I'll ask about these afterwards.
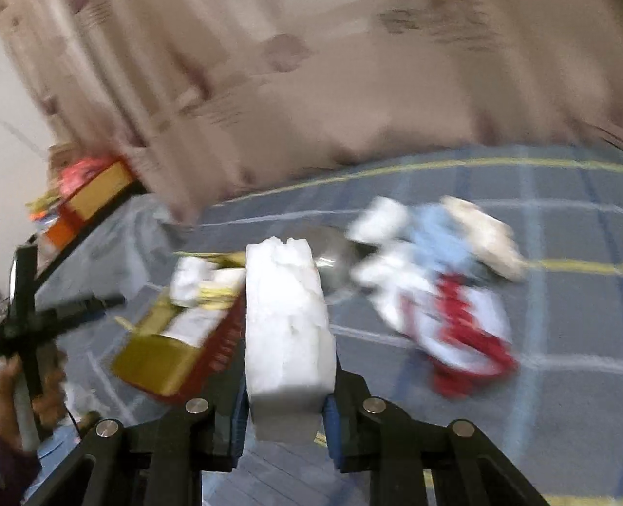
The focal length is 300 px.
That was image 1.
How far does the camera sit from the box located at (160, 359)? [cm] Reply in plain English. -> It's roughly 37.4 centimeters from the lens.
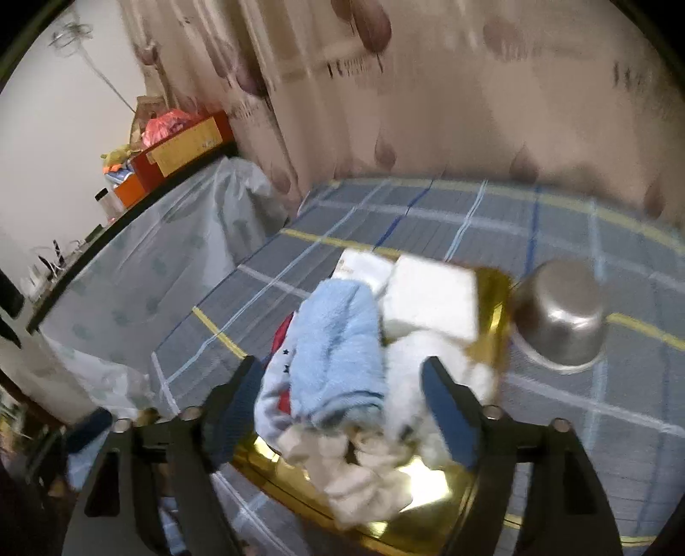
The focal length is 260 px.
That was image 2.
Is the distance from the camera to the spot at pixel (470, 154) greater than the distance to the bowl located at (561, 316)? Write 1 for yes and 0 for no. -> 1
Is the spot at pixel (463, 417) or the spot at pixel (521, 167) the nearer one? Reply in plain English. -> The spot at pixel (463, 417), by the look of it.
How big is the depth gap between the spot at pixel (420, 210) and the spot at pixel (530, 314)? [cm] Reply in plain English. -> I'd say 21.1 centimeters.
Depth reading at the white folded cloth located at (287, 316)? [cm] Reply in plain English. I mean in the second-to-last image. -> It's 9.1 centimeters away.
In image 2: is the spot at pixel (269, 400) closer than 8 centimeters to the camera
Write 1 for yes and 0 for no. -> 0
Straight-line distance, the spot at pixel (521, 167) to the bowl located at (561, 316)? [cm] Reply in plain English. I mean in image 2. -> Around 31.0 centimeters, point to point.
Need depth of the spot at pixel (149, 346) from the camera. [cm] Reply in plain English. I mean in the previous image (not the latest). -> Maybe 39.5 centimeters.
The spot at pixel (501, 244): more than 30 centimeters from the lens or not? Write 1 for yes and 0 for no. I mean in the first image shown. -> 0
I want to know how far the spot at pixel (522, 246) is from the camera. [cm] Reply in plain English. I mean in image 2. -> Roughly 28.0 centimeters.
